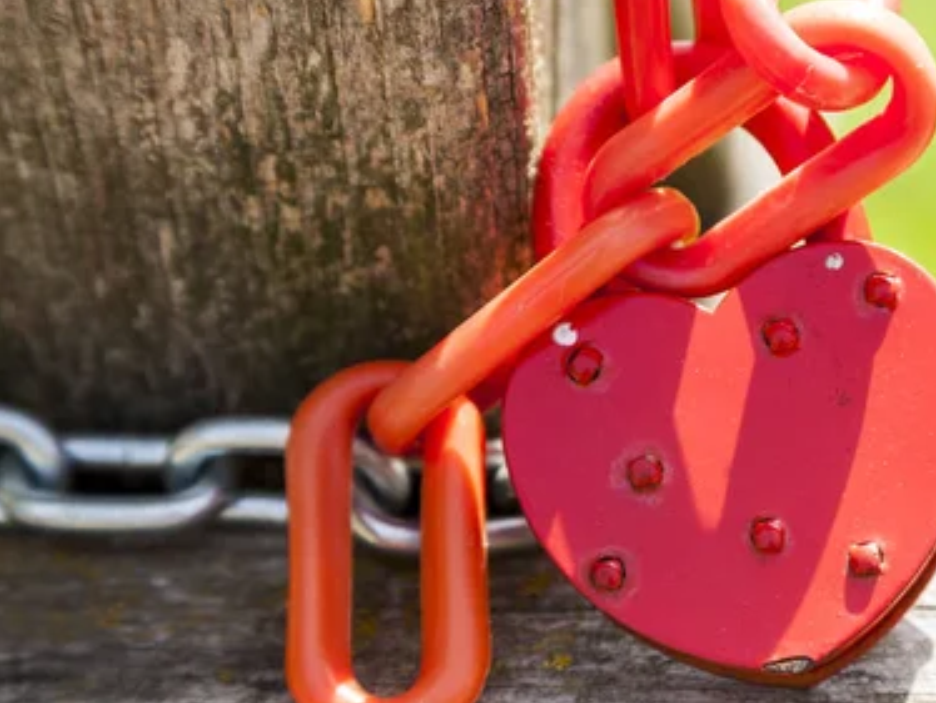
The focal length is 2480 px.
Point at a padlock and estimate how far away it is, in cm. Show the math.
Position in the image: (749, 411)
Edge pixels: (729, 61), (769, 681)
Span in pixels = √((769 − 729)² + (681 − 61)²) = 621 px
True span ≈ 7.8 cm
Depth = focal length × true span ÷ span in pixels = 2480 × 7.8 ÷ 621 = 31.1 cm
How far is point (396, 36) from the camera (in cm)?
30.8
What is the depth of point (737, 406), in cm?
31.3
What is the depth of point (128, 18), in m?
0.307
